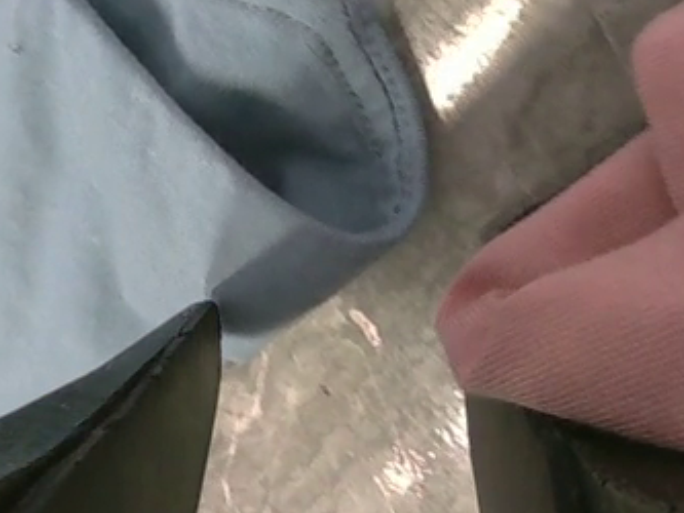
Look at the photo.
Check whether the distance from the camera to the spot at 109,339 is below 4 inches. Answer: No
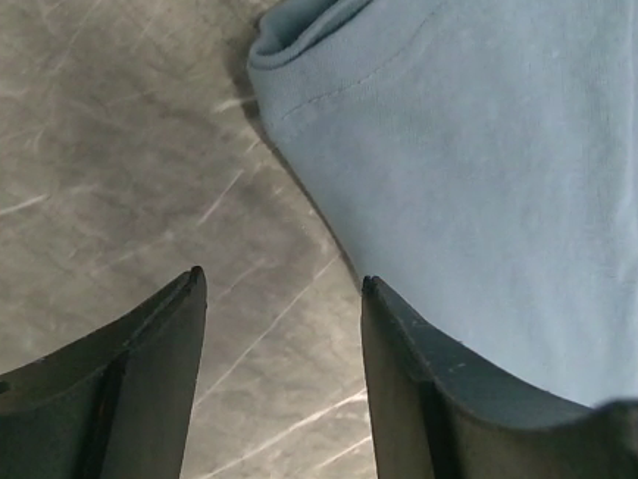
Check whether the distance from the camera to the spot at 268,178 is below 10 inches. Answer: Yes
